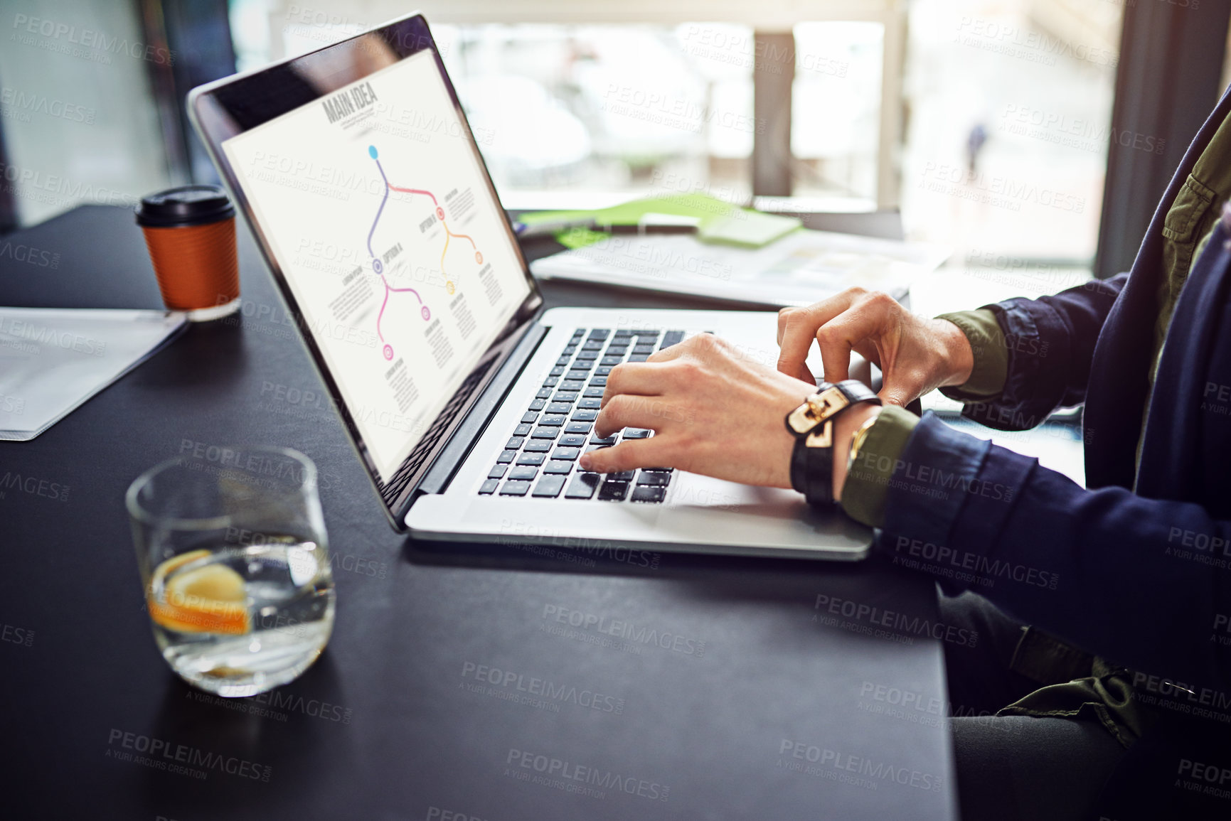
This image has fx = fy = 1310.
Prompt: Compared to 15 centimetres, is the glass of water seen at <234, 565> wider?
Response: no

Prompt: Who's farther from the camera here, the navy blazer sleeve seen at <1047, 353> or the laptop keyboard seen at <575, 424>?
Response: It would be the navy blazer sleeve.

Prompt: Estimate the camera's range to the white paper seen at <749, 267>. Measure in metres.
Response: Around 1.040 metres.

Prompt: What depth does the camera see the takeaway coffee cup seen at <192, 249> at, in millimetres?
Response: Depth: 952 millimetres.

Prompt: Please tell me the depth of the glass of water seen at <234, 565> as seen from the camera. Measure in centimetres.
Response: Roughly 57.4 centimetres.

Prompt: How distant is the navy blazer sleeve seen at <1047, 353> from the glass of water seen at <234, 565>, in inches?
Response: Around 23.1 inches.

